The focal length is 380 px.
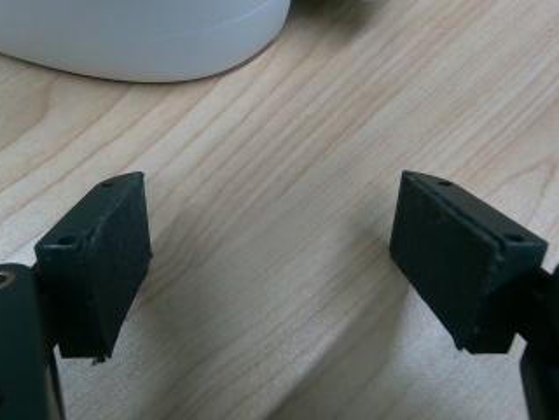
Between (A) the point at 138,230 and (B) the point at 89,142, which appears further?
(B) the point at 89,142

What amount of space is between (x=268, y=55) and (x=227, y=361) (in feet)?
0.342

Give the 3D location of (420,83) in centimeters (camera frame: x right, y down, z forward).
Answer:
(4.9, -4.5, 13.8)

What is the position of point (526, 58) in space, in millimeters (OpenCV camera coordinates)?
(91, -56, 148)

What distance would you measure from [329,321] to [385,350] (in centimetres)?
1.5

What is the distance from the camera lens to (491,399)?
0.095m

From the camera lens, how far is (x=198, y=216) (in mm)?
109

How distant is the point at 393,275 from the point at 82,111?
0.360 feet

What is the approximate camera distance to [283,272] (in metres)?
0.104

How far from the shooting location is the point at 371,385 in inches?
3.69

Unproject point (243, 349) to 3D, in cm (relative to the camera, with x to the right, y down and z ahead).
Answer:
(-0.9, 3.5, 9.4)

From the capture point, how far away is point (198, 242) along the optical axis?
10.5 cm

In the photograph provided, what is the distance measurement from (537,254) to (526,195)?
2.70 inches

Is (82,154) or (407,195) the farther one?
(82,154)

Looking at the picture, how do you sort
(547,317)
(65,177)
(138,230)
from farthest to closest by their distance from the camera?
(65,177), (138,230), (547,317)

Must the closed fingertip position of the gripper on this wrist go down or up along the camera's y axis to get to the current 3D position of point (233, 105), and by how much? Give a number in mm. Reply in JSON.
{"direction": "up", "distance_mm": 30}

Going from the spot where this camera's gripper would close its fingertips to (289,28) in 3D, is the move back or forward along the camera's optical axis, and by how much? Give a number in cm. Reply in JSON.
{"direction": "forward", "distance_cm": 3.7}

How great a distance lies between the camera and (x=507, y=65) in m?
0.145

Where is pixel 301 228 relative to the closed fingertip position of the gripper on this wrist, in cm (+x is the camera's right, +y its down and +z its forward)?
(1.1, 1.0, 0.2)

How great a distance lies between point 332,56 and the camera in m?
0.140

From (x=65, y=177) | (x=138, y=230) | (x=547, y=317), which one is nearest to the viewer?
(x=547, y=317)

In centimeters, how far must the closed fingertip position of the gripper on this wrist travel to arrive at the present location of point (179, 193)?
2.5

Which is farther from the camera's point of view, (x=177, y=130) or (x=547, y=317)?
(x=177, y=130)

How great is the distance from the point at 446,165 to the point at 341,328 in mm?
63

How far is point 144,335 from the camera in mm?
93

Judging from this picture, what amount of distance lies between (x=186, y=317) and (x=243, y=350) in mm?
17

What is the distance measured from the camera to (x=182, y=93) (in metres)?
0.127
